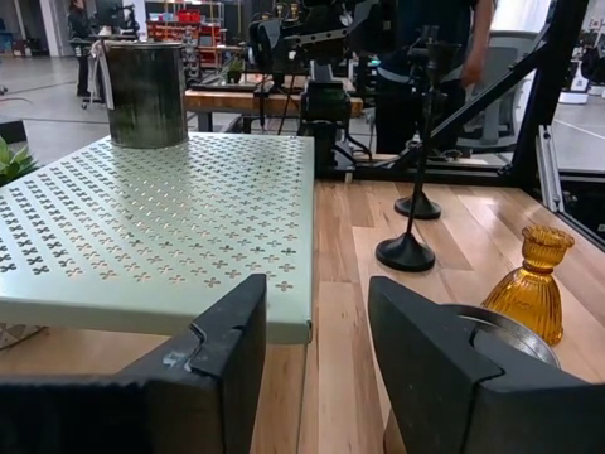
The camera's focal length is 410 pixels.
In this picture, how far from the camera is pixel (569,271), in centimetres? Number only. 49.2
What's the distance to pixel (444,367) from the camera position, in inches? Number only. 2.7
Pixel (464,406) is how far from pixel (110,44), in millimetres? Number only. 387
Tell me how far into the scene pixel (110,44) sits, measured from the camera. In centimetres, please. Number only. 34.4
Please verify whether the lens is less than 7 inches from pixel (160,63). no
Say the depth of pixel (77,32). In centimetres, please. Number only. 495.0
